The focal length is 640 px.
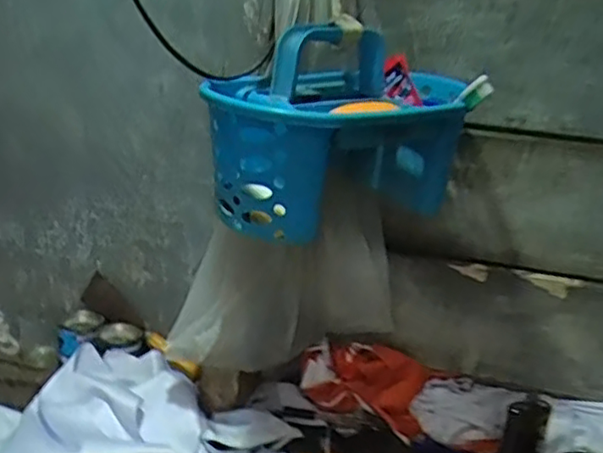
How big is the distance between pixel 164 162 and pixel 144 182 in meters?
0.033

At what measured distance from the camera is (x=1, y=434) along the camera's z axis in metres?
0.681

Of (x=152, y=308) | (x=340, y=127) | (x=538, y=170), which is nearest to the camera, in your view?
(x=340, y=127)

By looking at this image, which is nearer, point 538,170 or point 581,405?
point 538,170

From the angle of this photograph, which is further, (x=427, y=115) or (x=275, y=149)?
(x=427, y=115)

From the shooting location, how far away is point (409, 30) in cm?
59.2

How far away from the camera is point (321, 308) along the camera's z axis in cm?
68.8

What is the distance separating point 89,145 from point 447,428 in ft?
1.631

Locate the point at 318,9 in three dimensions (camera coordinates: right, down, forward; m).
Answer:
(0.014, -0.187, 0.554)

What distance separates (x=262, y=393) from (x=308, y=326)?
3.59 inches

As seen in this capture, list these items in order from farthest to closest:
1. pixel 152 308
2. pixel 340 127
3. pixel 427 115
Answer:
pixel 152 308, pixel 427 115, pixel 340 127

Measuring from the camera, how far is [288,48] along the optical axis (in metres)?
0.506

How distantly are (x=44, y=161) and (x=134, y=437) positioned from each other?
32.3cm

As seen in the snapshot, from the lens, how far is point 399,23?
593mm

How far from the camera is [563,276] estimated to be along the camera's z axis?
0.639 metres

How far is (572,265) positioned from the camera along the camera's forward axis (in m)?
0.655

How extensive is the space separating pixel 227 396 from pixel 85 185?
281 millimetres

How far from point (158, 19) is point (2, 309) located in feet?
1.337

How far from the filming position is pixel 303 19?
56.4cm

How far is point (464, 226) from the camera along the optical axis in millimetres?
654

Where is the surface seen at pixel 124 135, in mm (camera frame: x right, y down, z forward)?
(-190, -98, 690)

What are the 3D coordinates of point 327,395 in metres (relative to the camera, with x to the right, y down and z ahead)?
(0.028, 0.186, 0.705)

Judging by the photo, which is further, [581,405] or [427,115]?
[581,405]
